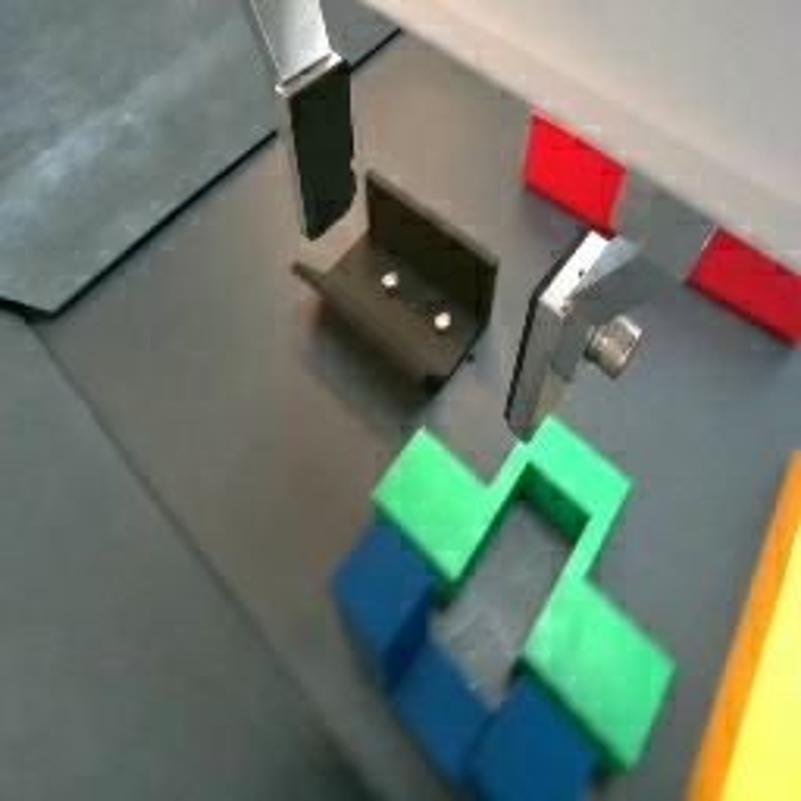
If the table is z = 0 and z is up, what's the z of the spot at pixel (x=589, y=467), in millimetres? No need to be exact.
approx. 30 mm

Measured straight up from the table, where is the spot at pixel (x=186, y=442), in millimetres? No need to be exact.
approx. 0 mm

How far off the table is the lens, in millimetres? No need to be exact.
approx. 285 mm

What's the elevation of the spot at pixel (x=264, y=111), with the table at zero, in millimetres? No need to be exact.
approx. 15 mm

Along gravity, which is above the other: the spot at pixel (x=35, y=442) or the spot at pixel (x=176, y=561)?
the spot at pixel (x=35, y=442)

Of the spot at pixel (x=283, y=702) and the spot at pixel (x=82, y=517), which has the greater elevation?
the spot at pixel (x=82, y=517)

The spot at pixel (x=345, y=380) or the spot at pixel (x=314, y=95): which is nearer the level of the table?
the spot at pixel (x=345, y=380)

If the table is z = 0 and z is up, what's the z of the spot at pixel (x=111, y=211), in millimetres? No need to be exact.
approx. 24 mm

